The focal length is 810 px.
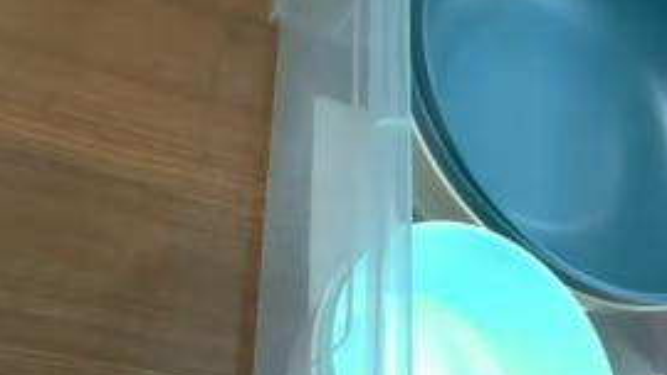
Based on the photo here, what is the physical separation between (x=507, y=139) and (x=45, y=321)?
0.804 ft

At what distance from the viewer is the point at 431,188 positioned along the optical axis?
356mm

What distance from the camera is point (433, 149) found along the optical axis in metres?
0.348

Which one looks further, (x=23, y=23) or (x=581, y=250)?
(x=581, y=250)

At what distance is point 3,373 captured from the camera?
284 mm

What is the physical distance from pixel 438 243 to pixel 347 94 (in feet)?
0.249

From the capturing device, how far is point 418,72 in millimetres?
348

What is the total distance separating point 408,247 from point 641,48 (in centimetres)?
28.2

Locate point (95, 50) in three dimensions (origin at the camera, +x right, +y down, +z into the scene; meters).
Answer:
(-0.111, -0.064, 0.363)

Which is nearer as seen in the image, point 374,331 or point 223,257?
point 374,331

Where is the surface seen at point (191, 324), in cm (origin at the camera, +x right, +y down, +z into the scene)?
(-5.9, 5.7, 33.1)

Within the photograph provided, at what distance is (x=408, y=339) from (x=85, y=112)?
0.642 feet

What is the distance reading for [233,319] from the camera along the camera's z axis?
34.1cm

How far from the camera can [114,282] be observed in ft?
1.054

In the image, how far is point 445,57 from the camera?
0.415m

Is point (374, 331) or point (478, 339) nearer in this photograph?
point (374, 331)

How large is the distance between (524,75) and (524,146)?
0.130ft

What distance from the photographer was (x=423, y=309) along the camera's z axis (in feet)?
1.158

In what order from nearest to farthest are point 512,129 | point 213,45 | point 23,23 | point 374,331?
point 374,331
point 23,23
point 213,45
point 512,129

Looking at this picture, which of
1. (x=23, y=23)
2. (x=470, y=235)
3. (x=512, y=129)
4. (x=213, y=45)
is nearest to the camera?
(x=470, y=235)

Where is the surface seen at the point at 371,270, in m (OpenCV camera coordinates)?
(0.010, 0.023, 0.230)

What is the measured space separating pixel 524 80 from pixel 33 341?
0.281 metres

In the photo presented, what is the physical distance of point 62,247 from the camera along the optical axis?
1.037ft
